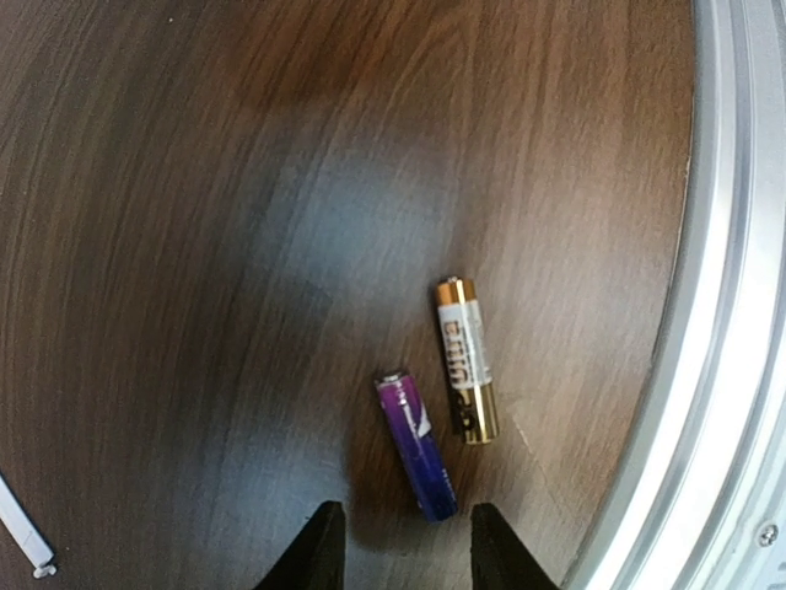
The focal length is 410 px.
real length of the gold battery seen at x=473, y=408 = 43 mm
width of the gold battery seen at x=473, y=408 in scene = 11 mm
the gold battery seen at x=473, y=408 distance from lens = 102 mm
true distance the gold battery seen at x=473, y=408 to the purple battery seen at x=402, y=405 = 18 mm
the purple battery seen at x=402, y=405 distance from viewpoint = 104 mm
